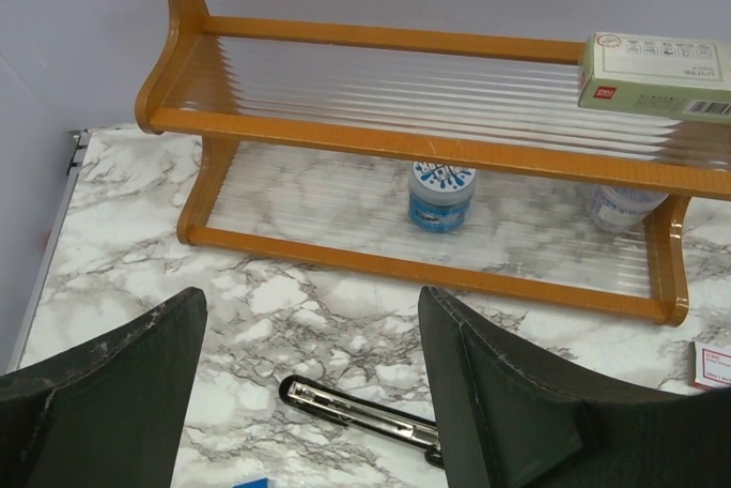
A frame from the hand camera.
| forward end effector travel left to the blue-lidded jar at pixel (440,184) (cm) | 23 |
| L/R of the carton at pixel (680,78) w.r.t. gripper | right |
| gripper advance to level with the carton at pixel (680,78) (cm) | 22 |
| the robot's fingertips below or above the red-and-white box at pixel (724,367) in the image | above |
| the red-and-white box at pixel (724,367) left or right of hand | right |
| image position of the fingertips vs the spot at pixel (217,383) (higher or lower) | higher |
